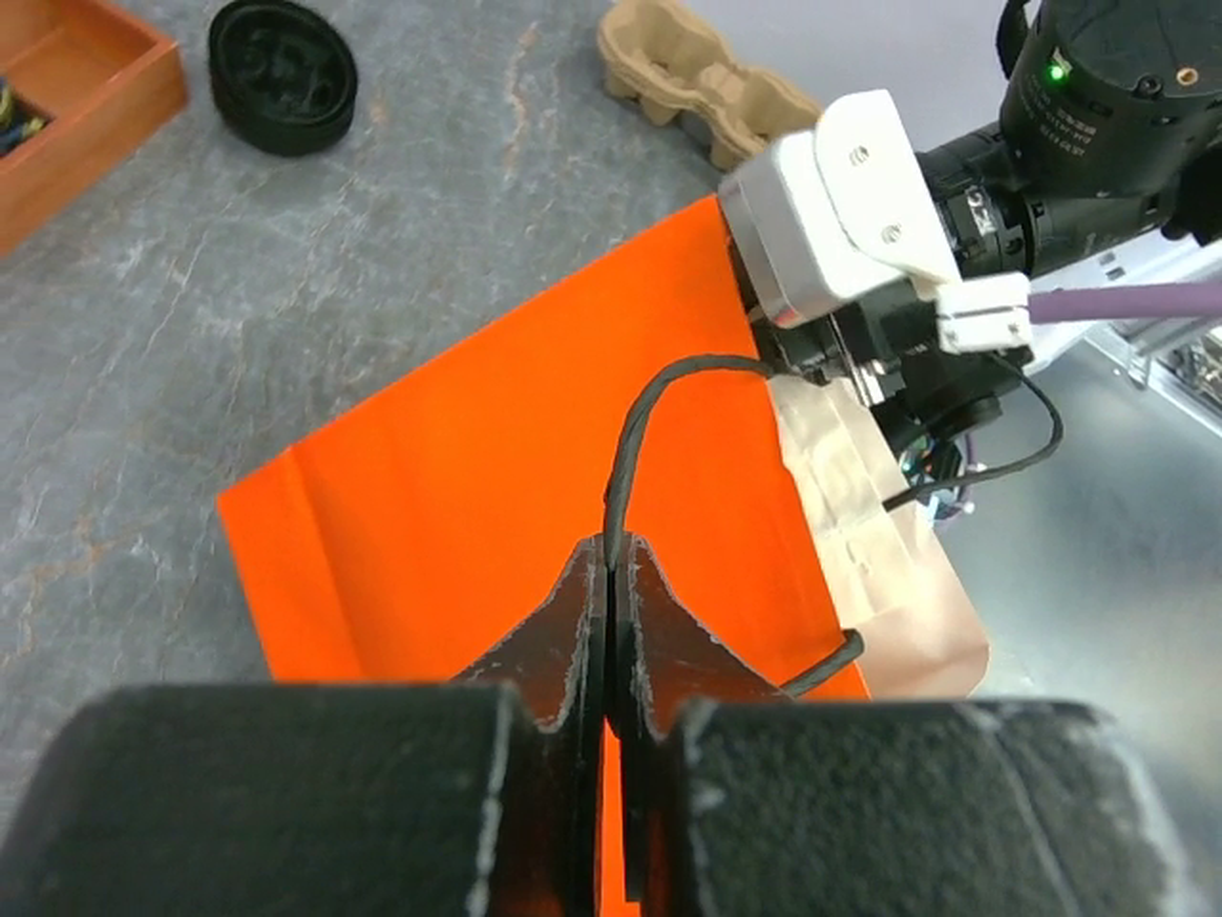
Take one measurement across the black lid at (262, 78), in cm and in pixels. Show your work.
Physical size ≈ 8.8 cm
Edge pixels: (210, 78), (356, 78)
Size in the image = 356 − 210 = 146 px
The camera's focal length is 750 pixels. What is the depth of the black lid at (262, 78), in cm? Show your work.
Depth = focal length × physical size / size in the image = 750 × 8.8 / 146 = 45.2 cm
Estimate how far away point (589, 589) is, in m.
0.112
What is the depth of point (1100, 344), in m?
0.741
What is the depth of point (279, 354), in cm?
45.7
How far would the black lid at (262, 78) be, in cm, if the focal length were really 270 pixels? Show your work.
Depth = focal length × physical size / size in the image = 270 × 8.8 / 146 = 16.3 cm
